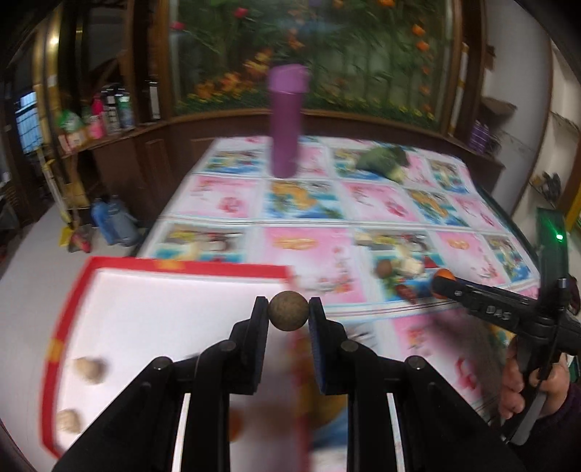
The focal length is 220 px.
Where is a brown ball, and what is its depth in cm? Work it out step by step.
Location: (288, 310)
Edges: (288, 290), (288, 332)
Span in pixels = 332 - 290 = 42 px
True span: about 2.3 cm
Distance = focal length * true span / span in pixels = 220 * 2.3 / 42 = 12.0 cm
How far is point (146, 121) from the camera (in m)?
1.102
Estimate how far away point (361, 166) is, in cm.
47.4
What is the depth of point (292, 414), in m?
0.146
